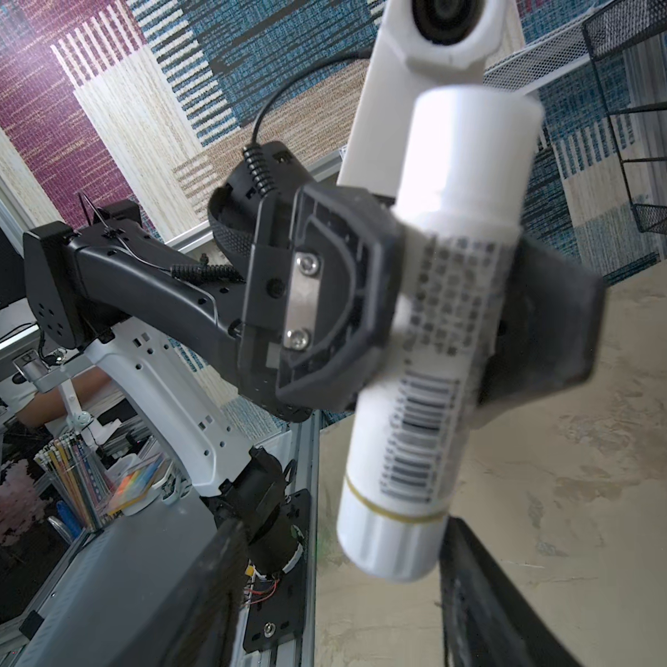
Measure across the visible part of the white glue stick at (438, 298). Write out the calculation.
Real span ~ 8.8 cm
Edge pixels: (378, 576), (485, 88)
Apparent span = sqrt((485 - 378)**2 + (576 - 88)**2) = 500 px
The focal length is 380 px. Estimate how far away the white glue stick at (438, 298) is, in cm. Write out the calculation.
Distance from the camera = focal length * real span / apparent span = 380 * 8.8 / 500 = 6.7 cm
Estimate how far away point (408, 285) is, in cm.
6.7
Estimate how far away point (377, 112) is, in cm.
13.3
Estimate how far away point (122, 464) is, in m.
0.913
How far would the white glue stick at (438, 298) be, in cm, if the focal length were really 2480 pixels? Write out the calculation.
Distance from the camera = focal length * real span / apparent span = 2480 * 8.8 / 500 = 43.6 cm
